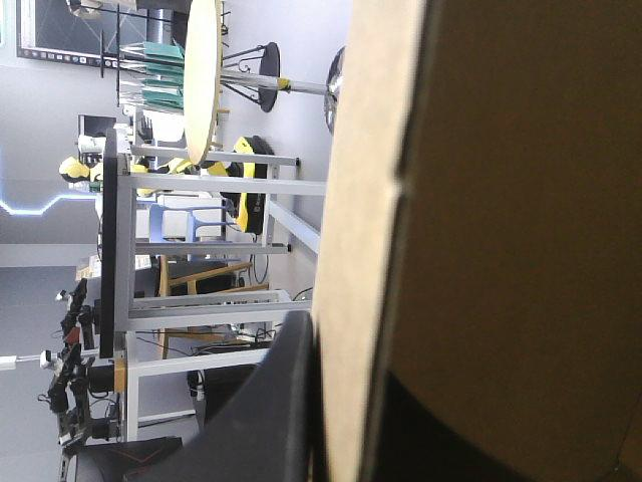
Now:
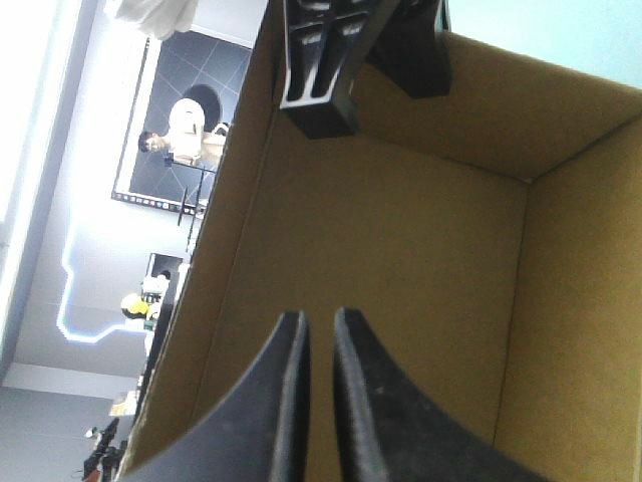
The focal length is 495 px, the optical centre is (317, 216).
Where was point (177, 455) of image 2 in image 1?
on the gripper
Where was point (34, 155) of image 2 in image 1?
out of view
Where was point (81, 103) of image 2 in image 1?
out of view
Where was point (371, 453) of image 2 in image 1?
on the gripper
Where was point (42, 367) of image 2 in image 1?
out of view
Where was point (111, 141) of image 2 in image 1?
out of view
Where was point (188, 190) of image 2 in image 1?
[105, 39]
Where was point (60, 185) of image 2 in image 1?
out of view
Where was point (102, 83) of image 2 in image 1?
out of view
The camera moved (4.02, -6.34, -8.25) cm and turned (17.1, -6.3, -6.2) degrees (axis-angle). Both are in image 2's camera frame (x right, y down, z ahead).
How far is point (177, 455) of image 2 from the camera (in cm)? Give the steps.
Match in image 1: it moves with the camera, so can't triangulate
Depth by eye ≈ 6.4 cm
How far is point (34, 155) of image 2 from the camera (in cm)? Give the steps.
Match in image 1: out of view, so can't triangulate
Depth by eye ≈ 390.0 cm
